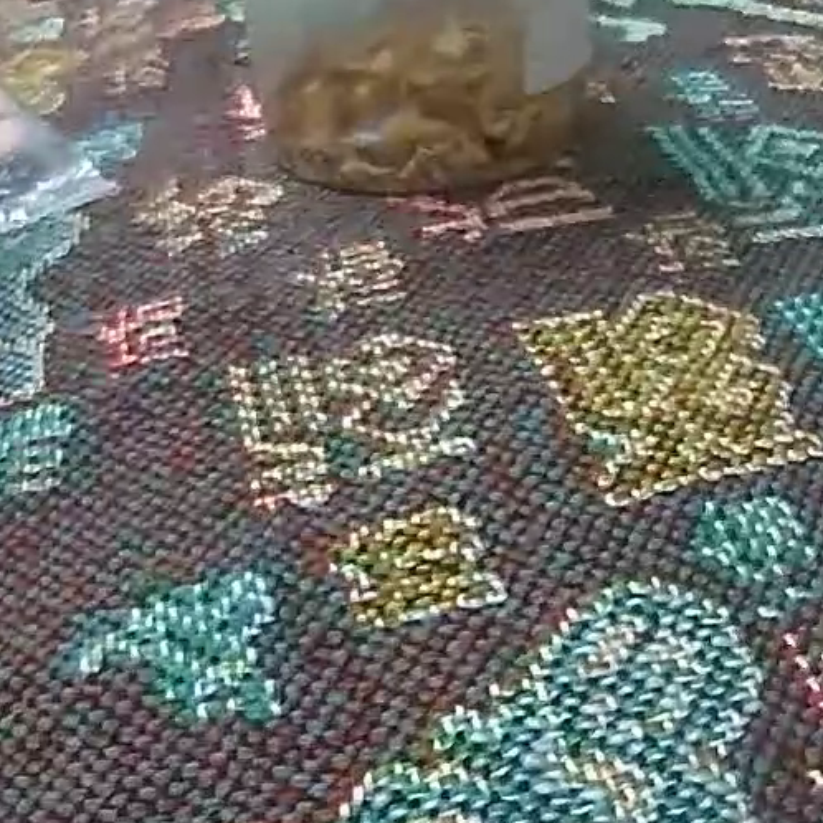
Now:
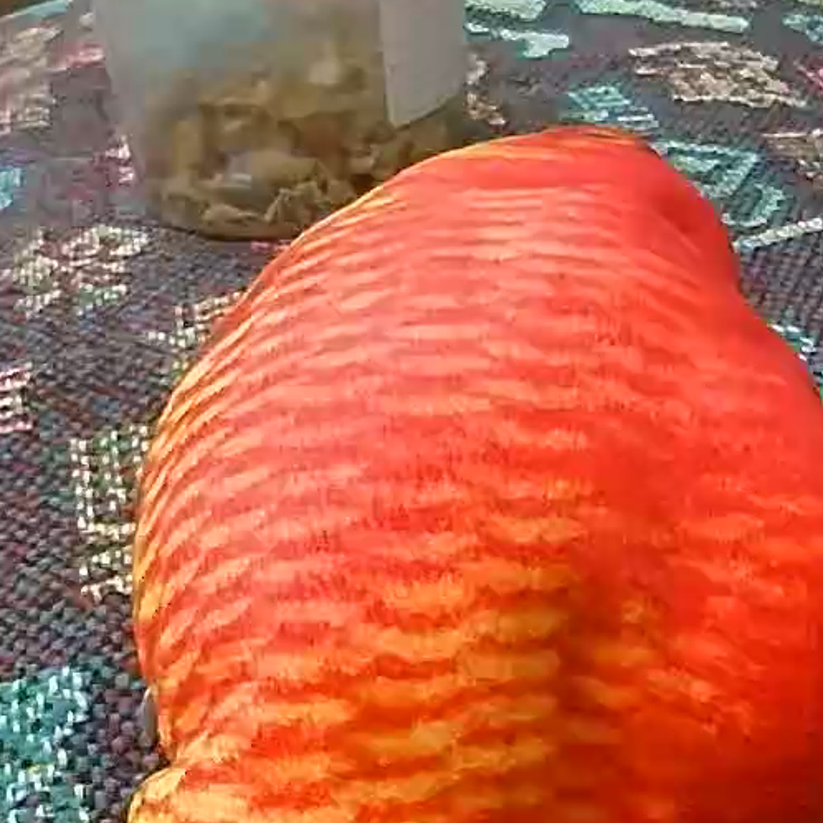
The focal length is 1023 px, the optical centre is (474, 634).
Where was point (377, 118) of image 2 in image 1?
[510, 87]
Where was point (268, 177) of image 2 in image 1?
[402, 138]
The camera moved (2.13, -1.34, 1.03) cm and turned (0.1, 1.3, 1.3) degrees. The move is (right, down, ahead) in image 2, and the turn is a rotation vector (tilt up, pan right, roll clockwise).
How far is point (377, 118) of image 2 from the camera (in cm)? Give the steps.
In image 1: (510, 87)
Lens distortion: too large to triangulate
Depth ~ 19.4 cm
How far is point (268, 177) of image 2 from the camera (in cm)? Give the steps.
In image 1: (402, 138)
Lens distortion: too large to triangulate
Depth ~ 19.9 cm
